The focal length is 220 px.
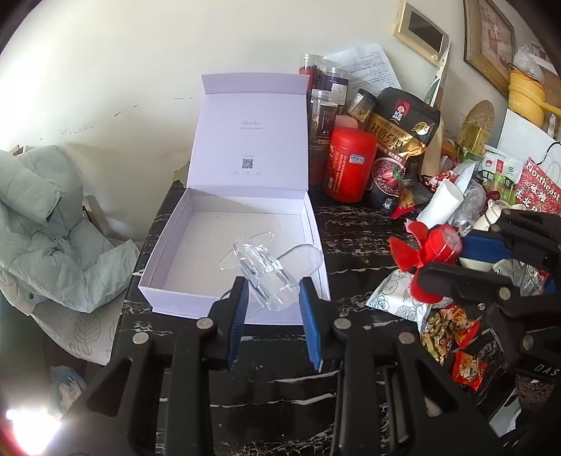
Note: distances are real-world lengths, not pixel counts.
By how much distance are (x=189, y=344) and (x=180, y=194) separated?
450mm

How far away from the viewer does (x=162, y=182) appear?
0.64m

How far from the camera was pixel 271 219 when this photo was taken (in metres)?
0.40

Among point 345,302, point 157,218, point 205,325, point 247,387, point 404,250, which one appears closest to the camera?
point 205,325

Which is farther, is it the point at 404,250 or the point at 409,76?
the point at 409,76

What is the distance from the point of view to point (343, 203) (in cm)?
47.2

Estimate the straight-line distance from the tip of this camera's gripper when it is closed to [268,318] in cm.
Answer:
13.6

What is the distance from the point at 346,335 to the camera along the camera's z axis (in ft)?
0.23

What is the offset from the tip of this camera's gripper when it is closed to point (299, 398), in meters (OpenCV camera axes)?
(0.029, 0.157, 0.049)

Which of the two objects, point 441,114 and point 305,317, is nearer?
point 305,317

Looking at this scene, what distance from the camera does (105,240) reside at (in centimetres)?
62.5

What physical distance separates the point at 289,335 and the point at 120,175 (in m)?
0.72

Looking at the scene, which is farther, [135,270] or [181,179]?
[181,179]

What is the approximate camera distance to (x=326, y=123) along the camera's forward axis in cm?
41.1

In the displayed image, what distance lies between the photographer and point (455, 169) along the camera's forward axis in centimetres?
40.4

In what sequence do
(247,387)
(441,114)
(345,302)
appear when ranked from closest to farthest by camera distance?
(247,387)
(345,302)
(441,114)

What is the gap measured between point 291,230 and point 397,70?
0.58 m

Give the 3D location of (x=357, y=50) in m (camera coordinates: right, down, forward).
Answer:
(0.226, -0.472, 0.409)

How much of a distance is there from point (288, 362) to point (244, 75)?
0.50 meters

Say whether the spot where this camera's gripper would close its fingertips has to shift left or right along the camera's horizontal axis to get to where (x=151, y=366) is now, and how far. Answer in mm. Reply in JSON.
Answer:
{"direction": "left", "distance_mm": 42}

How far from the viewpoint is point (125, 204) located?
665 millimetres

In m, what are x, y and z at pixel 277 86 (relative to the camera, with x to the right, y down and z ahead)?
(0.009, -0.293, 0.390)

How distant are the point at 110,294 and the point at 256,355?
547mm

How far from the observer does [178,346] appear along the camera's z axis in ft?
0.20

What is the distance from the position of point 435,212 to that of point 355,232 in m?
0.18

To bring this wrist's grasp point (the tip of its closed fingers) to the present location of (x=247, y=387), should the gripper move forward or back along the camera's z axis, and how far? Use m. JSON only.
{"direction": "forward", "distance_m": 0.058}

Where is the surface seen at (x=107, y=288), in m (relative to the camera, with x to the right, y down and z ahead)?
(-0.501, 0.191, 0.487)
